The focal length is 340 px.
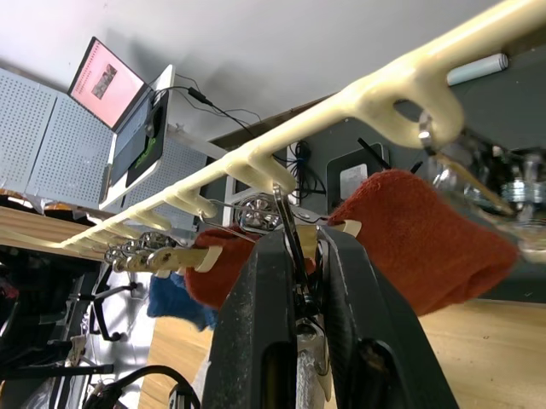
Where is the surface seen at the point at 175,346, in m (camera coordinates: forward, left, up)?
(0.551, 0.166, -0.236)

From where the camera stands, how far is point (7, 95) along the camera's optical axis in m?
1.385

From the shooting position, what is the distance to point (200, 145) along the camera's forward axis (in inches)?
46.38

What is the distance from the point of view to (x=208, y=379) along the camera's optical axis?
0.059 m

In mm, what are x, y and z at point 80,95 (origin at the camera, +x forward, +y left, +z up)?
(1285, 760, 424)

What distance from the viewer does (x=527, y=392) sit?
8.93 inches

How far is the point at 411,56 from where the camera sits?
74 millimetres

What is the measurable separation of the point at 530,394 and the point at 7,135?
5.872ft

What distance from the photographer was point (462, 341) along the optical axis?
25.9cm

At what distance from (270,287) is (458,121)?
0.204ft

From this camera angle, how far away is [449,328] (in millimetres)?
266

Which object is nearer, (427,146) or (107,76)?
(427,146)

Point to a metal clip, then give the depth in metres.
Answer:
(286, 227), 0.092 metres

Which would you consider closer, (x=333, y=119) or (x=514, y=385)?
(x=333, y=119)

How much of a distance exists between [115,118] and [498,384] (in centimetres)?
141.7

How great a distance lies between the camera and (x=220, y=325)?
6.6 cm

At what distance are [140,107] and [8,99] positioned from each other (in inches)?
25.73

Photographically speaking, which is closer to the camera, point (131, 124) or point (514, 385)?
point (514, 385)
